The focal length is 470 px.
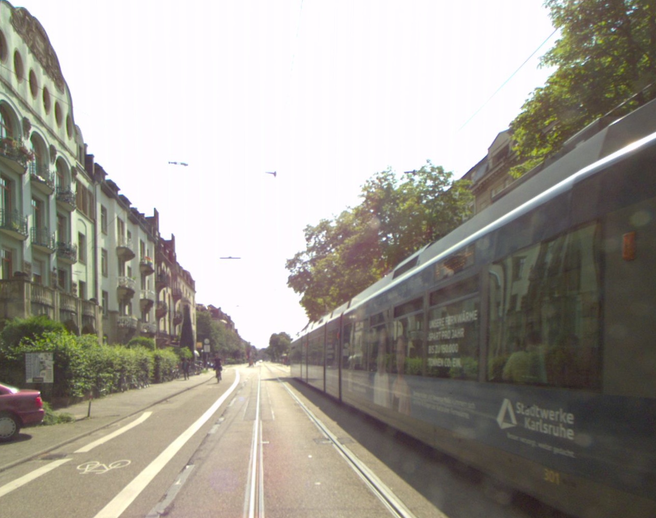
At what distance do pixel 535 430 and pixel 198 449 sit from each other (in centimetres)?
617

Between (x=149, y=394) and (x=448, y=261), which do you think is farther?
(x=149, y=394)

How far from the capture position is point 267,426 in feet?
36.0

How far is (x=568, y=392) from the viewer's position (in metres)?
3.93

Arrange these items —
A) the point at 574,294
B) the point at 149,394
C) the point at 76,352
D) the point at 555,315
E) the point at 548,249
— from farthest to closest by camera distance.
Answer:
the point at 149,394 > the point at 76,352 > the point at 555,315 > the point at 574,294 > the point at 548,249

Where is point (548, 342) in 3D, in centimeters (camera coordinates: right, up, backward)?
(360, -147, -846)

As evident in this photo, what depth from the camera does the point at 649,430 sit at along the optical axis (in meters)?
3.04

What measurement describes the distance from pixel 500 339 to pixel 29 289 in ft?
70.7

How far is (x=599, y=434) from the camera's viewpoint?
3.35m

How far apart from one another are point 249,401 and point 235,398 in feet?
5.42

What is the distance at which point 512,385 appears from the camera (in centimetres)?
461

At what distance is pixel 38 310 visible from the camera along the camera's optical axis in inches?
799

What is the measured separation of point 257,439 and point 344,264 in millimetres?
20442

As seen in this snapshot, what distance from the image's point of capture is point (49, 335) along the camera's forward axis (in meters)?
15.9

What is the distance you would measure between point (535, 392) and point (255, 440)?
6.54 m

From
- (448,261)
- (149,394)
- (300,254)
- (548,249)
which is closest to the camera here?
(548,249)

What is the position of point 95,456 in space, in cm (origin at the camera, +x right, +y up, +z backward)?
(-432, -358, -755)

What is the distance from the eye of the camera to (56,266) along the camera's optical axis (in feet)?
85.4

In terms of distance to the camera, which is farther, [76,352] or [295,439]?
[76,352]

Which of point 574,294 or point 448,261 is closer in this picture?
point 448,261

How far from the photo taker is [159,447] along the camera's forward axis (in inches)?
324

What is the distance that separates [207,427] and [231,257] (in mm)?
25044

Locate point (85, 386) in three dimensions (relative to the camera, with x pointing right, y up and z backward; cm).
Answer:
(-914, -464, -1575)
